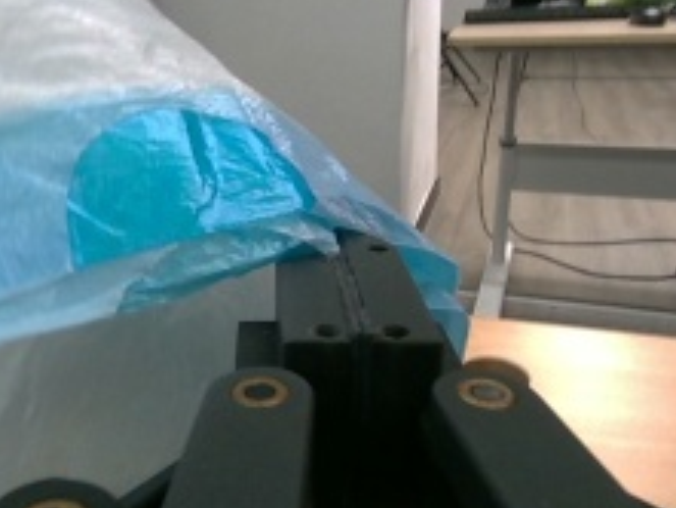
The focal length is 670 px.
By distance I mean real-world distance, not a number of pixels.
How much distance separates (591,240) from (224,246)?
225.4cm

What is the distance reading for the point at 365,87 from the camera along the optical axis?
180.8 centimetres

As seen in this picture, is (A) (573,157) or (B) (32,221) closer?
(B) (32,221)

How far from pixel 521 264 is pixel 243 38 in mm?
1055

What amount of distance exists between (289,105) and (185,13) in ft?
1.239

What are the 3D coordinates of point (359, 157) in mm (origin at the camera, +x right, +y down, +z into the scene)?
(56, -272, 1892)

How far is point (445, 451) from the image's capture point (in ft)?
0.223

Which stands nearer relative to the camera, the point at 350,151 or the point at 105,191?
the point at 105,191

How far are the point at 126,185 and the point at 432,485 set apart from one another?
7.8 centimetres

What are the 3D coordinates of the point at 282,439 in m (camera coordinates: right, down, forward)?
(-0.005, 0.017, 0.063)

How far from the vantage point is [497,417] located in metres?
0.068

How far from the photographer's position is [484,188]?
104.66 inches

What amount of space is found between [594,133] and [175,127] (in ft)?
11.290

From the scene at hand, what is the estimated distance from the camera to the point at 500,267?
195.2cm

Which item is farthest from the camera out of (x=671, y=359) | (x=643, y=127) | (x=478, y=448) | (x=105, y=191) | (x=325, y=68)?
(x=643, y=127)

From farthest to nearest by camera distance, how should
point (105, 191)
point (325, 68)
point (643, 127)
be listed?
point (643, 127) → point (325, 68) → point (105, 191)

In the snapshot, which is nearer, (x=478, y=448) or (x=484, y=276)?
(x=478, y=448)

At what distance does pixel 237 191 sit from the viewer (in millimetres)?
118

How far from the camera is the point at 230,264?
0.357 ft

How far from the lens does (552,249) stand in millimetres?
2153

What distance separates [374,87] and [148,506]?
181.1 centimetres

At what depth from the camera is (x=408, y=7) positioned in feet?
5.647

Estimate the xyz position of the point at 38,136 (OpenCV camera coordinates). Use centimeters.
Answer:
(-6.2, -2.4, 13.1)
